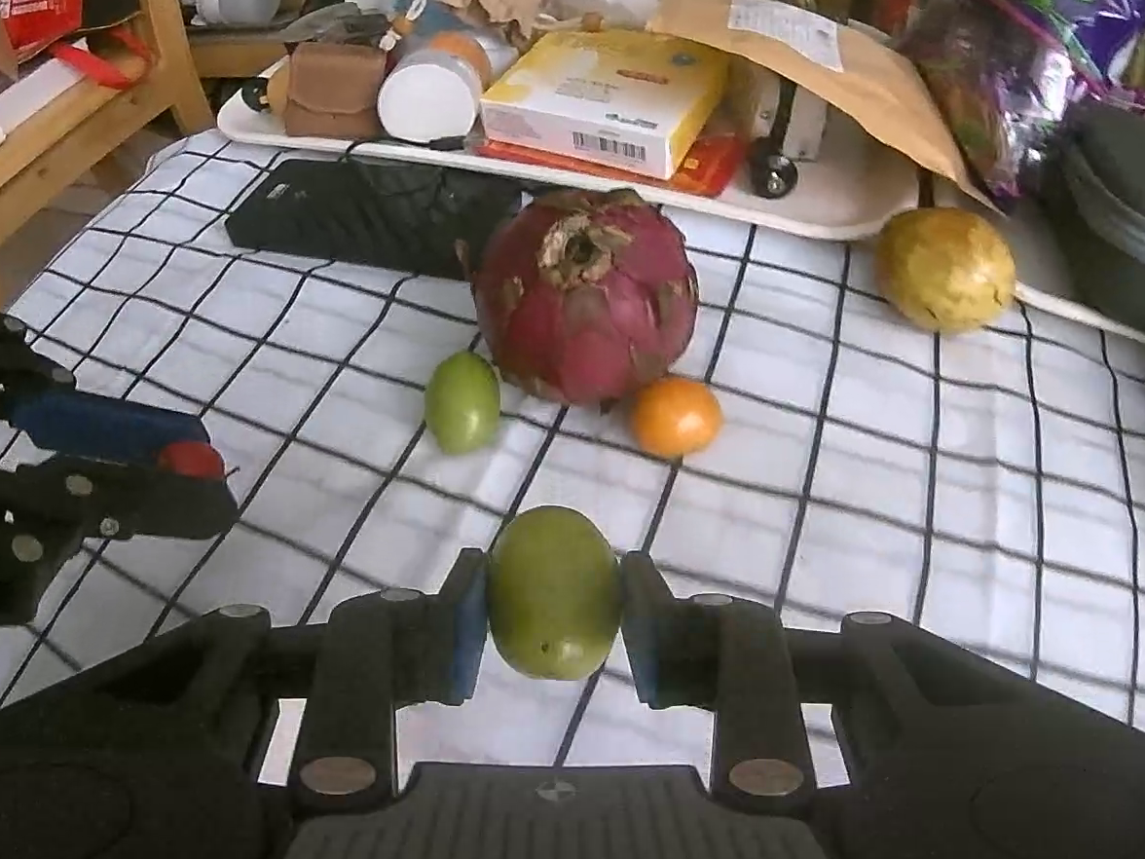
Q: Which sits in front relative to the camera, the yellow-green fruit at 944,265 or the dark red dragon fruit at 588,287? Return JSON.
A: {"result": "dark red dragon fruit"}
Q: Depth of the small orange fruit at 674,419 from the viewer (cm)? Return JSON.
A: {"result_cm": 24.3}
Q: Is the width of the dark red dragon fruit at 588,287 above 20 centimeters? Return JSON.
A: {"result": false}
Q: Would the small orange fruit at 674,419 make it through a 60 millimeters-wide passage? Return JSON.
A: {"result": true}
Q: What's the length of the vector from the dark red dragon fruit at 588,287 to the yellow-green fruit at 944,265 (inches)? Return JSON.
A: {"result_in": 6.0}
